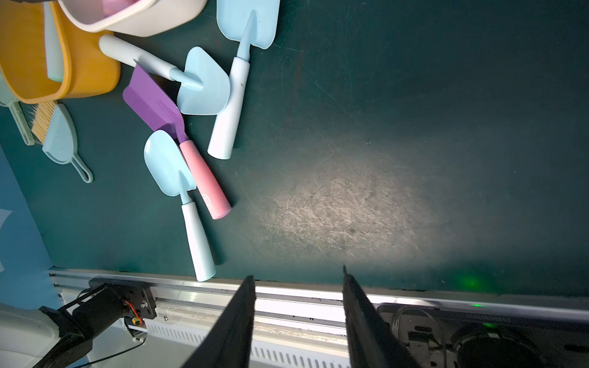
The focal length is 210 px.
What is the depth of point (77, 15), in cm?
21.2
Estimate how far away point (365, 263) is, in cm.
22.8
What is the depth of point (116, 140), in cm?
33.4
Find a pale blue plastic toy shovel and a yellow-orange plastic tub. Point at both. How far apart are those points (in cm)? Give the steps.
Pale blue plastic toy shovel: at (162, 155), depth: about 28.7 cm
Yellow-orange plastic tub: at (93, 72), depth: about 26.0 cm
Gap across the image: about 11.8 cm
Depth gap = 28.7 - 26.0 = 2.7 cm
Straight-line distance = sqrt(gap across the image^2 + depth gap^2) = sqrt(11.8^2 + 2.7^2) = 12.1 cm
